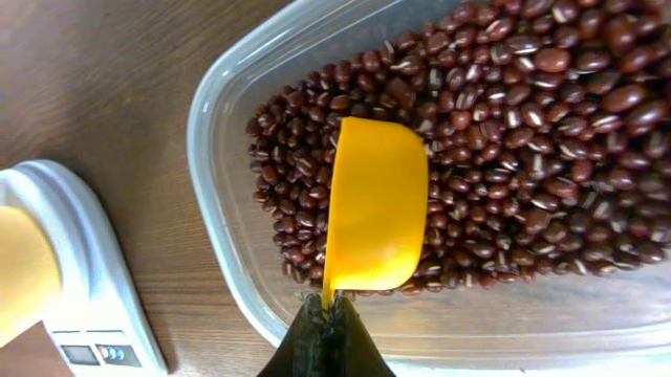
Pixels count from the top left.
The yellow scoop at pixel [381, 169] — how long is it?
A) 26 mm
B) 53 mm
B
What's the camera depth reading for the scale at pixel [96, 325]?
A) 420 mm
B) 299 mm
B
